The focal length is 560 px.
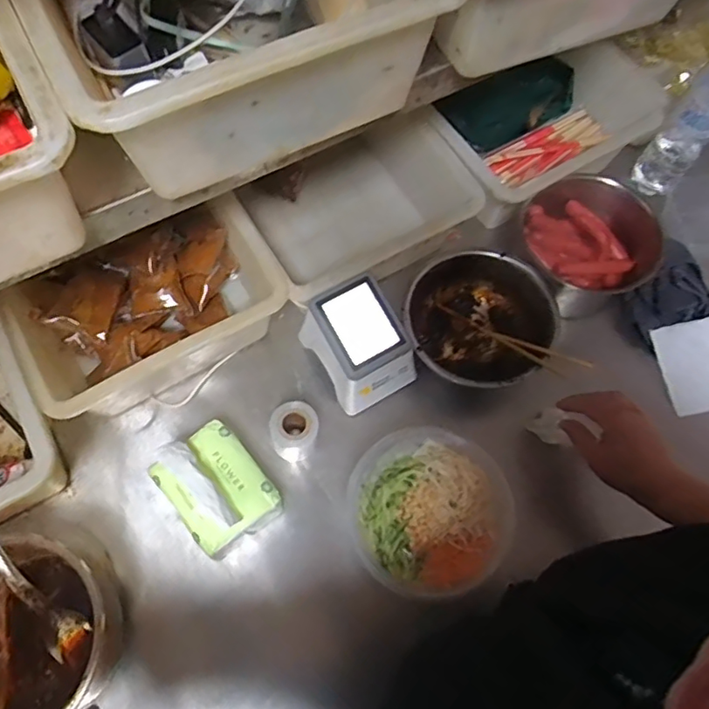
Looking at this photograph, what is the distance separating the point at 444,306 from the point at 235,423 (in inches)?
11.96

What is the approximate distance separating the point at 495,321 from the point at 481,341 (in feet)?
0.152

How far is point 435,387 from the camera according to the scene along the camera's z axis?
0.700 m

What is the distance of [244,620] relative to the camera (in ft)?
2.010

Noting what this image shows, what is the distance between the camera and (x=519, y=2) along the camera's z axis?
0.425m

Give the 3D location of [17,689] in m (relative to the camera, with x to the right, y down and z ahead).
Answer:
(-0.311, 0.309, 0.515)

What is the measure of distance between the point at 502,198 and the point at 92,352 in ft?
1.751

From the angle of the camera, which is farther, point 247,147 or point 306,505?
point 306,505

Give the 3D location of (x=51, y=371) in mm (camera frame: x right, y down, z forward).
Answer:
(-330, 18, 607)

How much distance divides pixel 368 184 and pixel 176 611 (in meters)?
0.600

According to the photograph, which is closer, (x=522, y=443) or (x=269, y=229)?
(x=522, y=443)

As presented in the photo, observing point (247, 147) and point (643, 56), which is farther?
point (643, 56)

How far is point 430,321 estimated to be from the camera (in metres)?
0.738

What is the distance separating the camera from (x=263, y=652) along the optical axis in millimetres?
611

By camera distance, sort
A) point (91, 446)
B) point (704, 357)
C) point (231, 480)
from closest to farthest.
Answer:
point (231, 480)
point (91, 446)
point (704, 357)

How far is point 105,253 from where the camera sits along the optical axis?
0.669m

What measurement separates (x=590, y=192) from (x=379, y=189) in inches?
11.29

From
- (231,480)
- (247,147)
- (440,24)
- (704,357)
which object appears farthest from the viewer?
(704,357)

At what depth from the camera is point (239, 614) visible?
613 mm

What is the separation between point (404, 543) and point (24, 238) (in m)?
0.418

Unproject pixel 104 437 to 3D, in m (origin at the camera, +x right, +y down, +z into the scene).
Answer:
(-0.289, 0.095, 0.646)

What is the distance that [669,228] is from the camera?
81.8 cm

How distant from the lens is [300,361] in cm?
70.6
